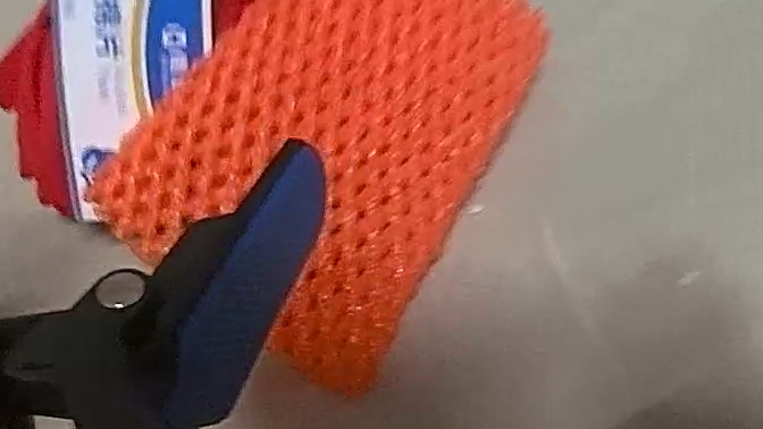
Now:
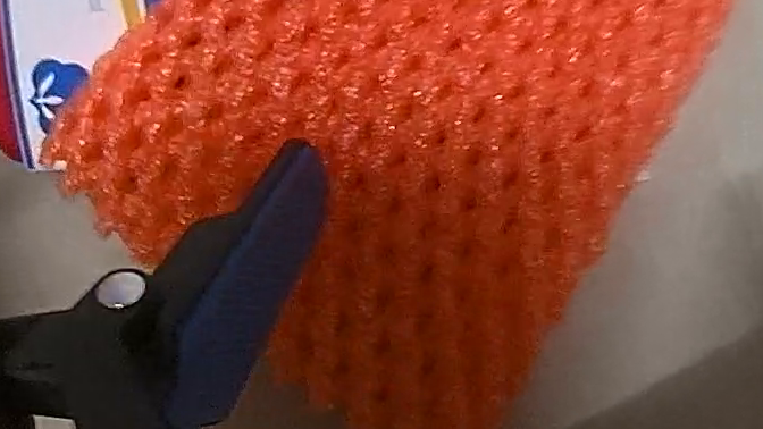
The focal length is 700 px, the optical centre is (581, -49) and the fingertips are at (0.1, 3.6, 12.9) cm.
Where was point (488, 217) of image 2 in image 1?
[370, 225]
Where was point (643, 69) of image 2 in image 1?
[460, 133]
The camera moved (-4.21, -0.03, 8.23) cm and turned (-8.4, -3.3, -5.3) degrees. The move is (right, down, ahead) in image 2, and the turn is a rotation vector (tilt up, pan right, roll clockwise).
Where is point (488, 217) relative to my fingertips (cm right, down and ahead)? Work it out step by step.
Match in image 1: (370, 225)
Lens distortion: too large to triangulate
Depth ≈ 11.5 cm
Right of the camera ≈ -1.6 cm
Down from the camera ≈ 4.6 cm
From the fingertips = (right, down, depth) − fingertips = (-1.6, 4.6, 11.5) − (0.1, 3.6, 12.9) = (-1.7, 1.0, -1.4) cm
Between the fingers? yes
